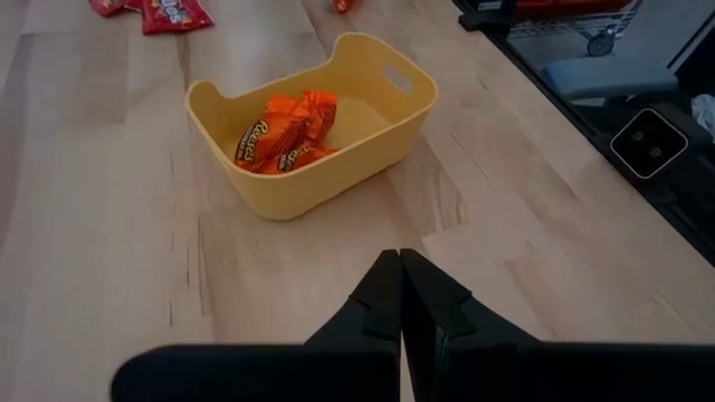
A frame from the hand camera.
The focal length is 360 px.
Operator: which is nearer, the spot at pixel x=559, y=232 or the spot at pixel x=492, y=79
Answer in a sentence.
Robot: The spot at pixel x=559, y=232 and the spot at pixel x=492, y=79 differ in depth, and the closer of them is the spot at pixel x=559, y=232.
Operator: Please report the distance between the lens and the spot at pixel x=630, y=326. No need to be exact. Answer in a sentence.
Robot: The spot at pixel x=630, y=326 sits 224 millimetres from the camera.
Operator: Identify the one closer to the camera: the spot at pixel x=183, y=121 or the spot at pixel x=364, y=307. Answer in a sentence.
Robot: From the camera's viewpoint, the closer of the spot at pixel x=183, y=121 and the spot at pixel x=364, y=307 is the spot at pixel x=364, y=307.
Operator: Range to the spot at pixel x=501, y=21? No need to be exact. Answer in a sentence.
Robot: The depth of the spot at pixel x=501, y=21 is 427 millimetres.
Operator: Can you tell if the spot at pixel x=429, y=306 is more than 50 millimetres away from the camera? Reply YES or NO.
Robot: YES
Operator: Distance of the spot at pixel x=364, y=307 relative to the spot at pixel x=630, y=326? No need to be exact. Answer in a sentence.
Robot: As the crow flies, the spot at pixel x=630, y=326 to the spot at pixel x=364, y=307 is 235 millimetres.
